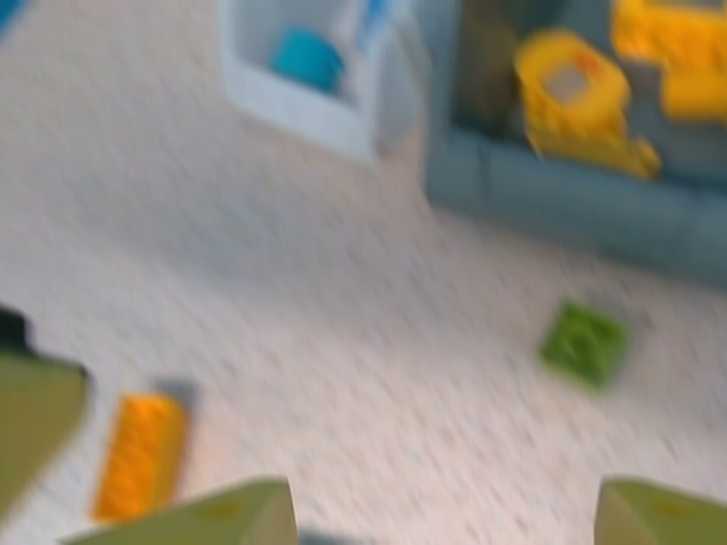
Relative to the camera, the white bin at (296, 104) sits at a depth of 34 cm.
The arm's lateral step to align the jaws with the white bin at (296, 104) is 8 cm to the left.
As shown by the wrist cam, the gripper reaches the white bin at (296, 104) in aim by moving up.
